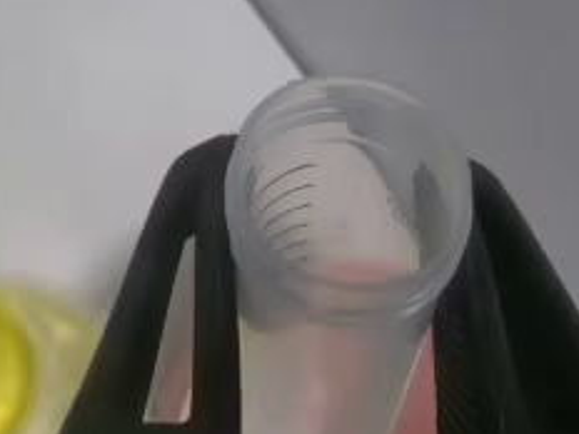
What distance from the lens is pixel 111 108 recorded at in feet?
1.11

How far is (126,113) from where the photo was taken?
34.2 cm

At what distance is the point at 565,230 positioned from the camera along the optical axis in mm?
359

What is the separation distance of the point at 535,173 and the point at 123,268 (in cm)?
17.7

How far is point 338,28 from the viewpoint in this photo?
0.35 meters

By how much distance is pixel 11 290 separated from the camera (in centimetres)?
31.1

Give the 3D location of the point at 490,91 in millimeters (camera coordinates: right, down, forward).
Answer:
(80, -50, 325)

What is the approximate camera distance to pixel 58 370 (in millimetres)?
319

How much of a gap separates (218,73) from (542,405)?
300 mm

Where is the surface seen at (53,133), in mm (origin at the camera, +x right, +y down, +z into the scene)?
(-96, -34, 325)

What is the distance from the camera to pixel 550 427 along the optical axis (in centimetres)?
8.2

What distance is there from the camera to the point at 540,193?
35.2 centimetres

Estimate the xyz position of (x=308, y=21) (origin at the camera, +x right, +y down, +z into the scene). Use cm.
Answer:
(0.8, -8.8, 36.4)

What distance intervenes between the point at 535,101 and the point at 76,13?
189 mm

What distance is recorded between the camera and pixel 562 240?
0.37 metres
